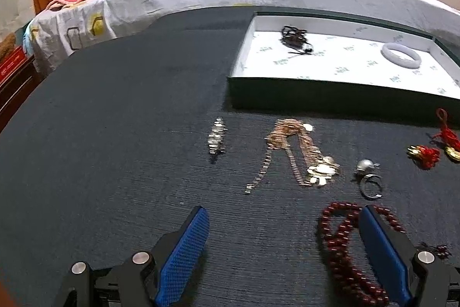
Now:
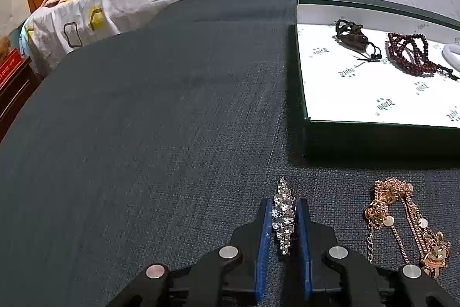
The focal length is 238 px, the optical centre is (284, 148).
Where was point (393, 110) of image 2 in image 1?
hidden
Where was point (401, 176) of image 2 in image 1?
[302, 120]
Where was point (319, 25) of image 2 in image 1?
[272, 31]
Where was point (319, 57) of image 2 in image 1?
[263, 53]
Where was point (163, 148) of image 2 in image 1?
[145, 105]
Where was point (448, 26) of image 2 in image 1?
[388, 27]
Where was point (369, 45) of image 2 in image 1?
[304, 43]
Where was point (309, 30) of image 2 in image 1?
[263, 35]
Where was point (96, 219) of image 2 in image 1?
[92, 147]
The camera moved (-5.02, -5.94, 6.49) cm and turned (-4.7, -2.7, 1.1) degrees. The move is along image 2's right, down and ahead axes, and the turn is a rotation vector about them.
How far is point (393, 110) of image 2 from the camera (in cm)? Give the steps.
In image 1: hidden, so can't triangulate
Depth by eye ≈ 17.4 cm
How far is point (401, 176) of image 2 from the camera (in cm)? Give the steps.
In image 1: (302, 120)
Lens distortion: too large to triangulate
Depth by eye ≈ 13.9 cm
